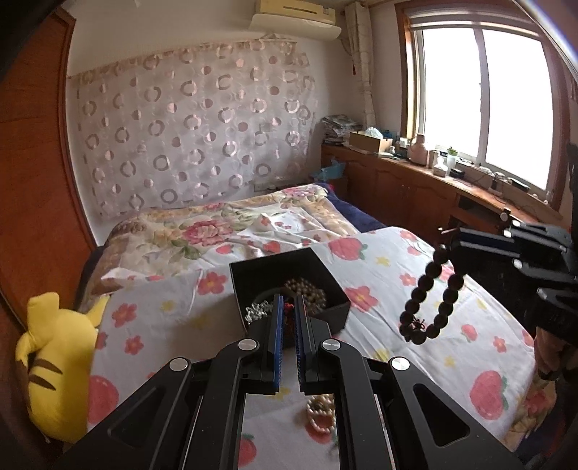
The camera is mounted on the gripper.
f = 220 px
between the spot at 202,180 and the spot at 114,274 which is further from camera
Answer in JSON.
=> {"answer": "spot at 202,180"}
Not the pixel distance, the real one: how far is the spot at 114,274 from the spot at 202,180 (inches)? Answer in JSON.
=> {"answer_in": 56.0}
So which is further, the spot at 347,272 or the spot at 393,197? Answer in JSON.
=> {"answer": "spot at 393,197"}
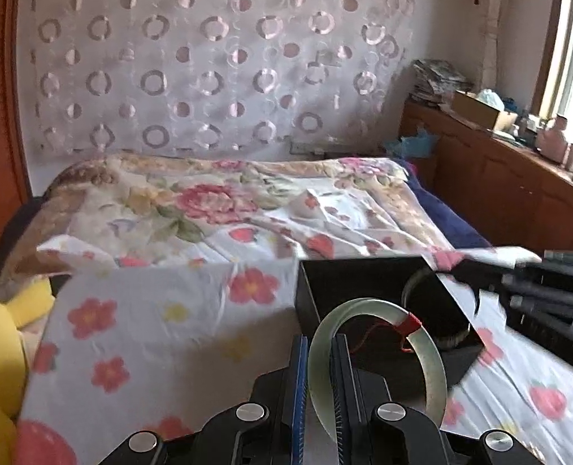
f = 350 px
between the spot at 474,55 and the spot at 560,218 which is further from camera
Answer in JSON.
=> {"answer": "spot at 474,55"}
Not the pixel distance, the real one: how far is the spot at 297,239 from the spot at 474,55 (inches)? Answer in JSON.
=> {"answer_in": 75.0}
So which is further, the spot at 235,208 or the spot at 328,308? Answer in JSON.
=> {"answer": "spot at 235,208"}
